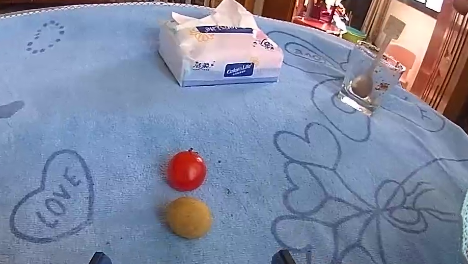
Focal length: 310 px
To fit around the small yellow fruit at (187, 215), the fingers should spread 2.6 cm.
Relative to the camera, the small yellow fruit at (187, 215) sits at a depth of 18.4 cm.
